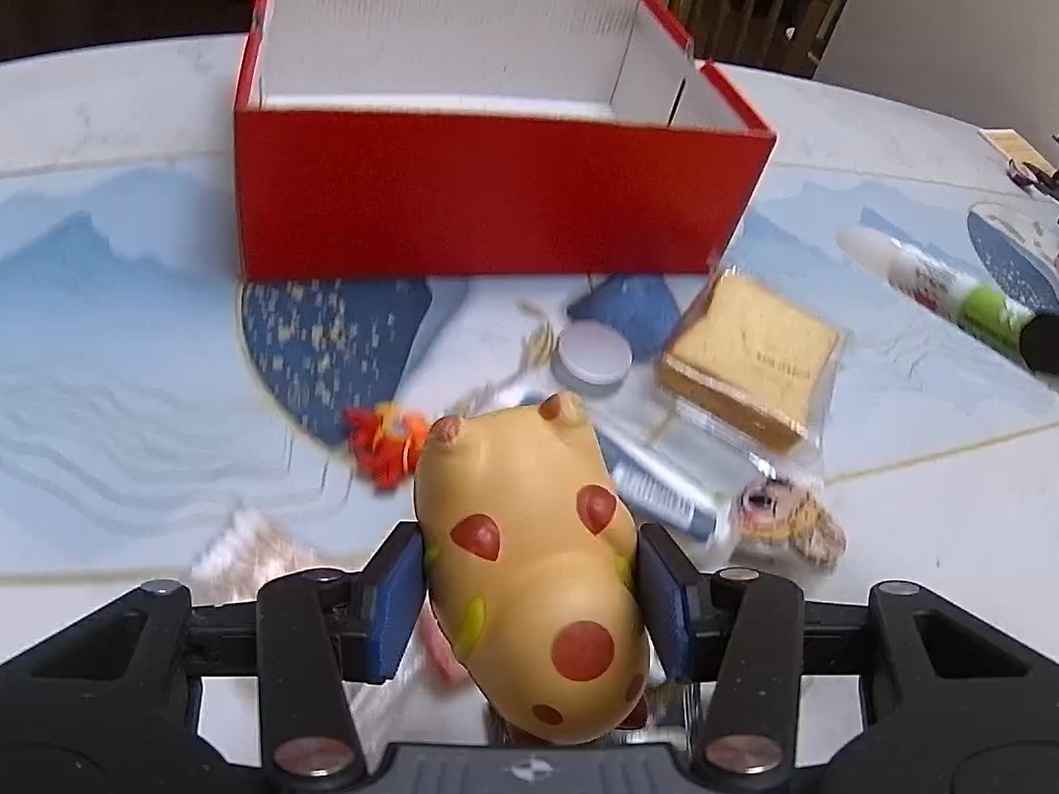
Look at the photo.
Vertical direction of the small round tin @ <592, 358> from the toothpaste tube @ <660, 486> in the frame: up
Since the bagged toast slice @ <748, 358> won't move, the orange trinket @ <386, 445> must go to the right in the image to meet it.
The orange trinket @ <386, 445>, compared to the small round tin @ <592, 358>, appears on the left side in the image.
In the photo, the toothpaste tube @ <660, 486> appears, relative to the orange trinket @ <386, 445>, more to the right.
